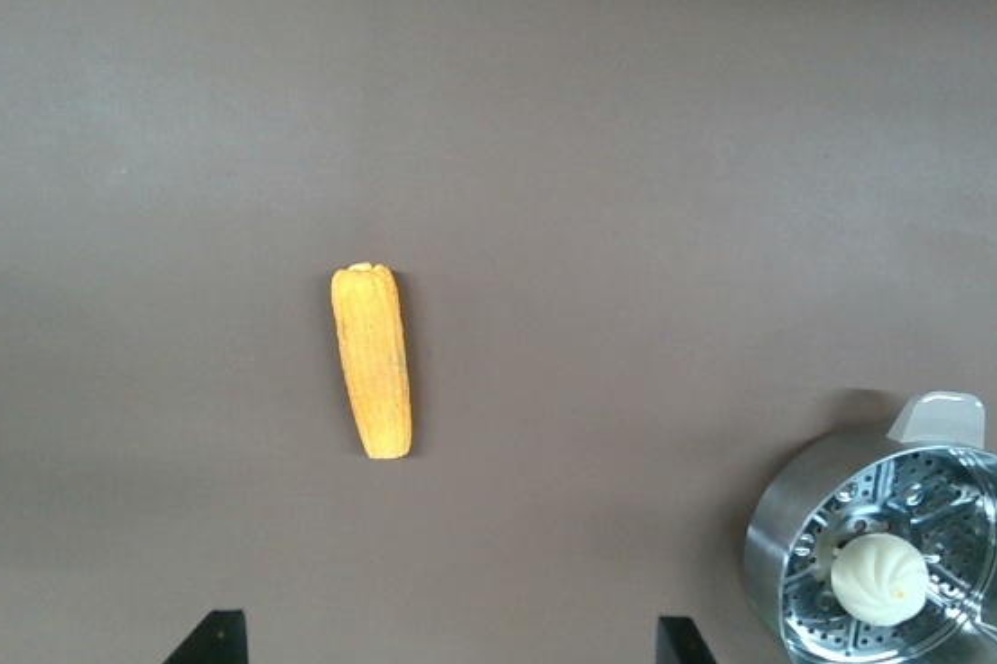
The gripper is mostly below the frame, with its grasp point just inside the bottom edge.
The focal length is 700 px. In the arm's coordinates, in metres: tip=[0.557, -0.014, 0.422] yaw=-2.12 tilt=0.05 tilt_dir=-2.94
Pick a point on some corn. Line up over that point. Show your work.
Corn: pixel (365, 293)
Going straight down, the gripper lands at: (469, 372)
Offset right in the picture ≈ -0.076 m
Offset up in the picture ≈ 0.068 m
Picture right, in the arm's axes = (cos(yaw), sin(yaw)) = (cos(-2.12), sin(-2.12)) = (-0.522, -0.853)
Picture up, in the arm's axes = (-sin(yaw), cos(yaw)) = (0.853, -0.522)
Move = offset right × picture right + offset up × picture up = -0.076 × (-0.522, -0.853) + 0.068 × (0.853, -0.522) = (0.098, 0.029) m
Target = tip + move = (0.557, -0.014) + (0.098, 0.029) = (0.655, 0.015) m
Distance to move = √(0.098² + 0.029²) = 0.102 m
Lined up before moving (within 0.02 m)? 0.102 ≥ 0.02, so no
